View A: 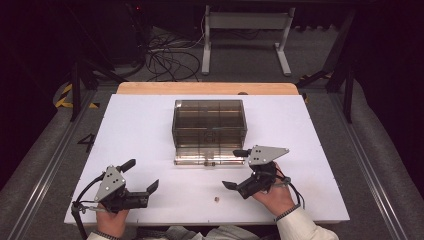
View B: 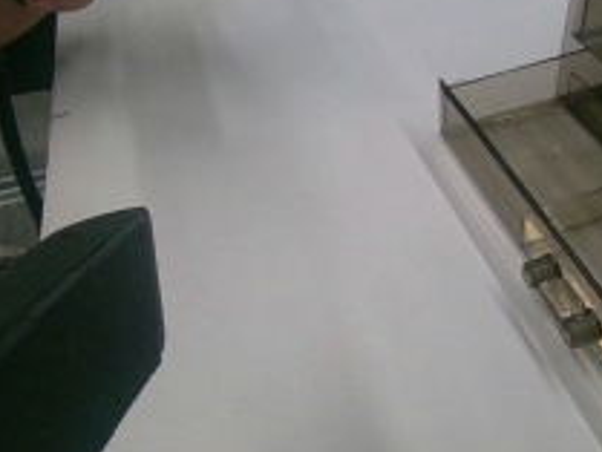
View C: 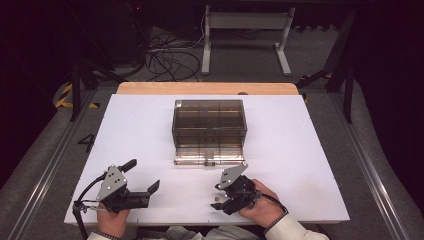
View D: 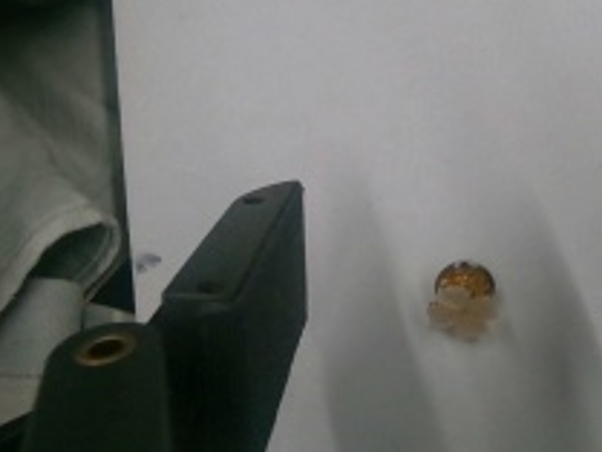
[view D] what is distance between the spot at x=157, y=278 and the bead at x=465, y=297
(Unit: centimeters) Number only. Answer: 6.3
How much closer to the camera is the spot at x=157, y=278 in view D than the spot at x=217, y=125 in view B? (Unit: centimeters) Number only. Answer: 18.0
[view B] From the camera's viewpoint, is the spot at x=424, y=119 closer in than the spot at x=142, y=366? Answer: no
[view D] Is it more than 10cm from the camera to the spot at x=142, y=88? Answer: yes
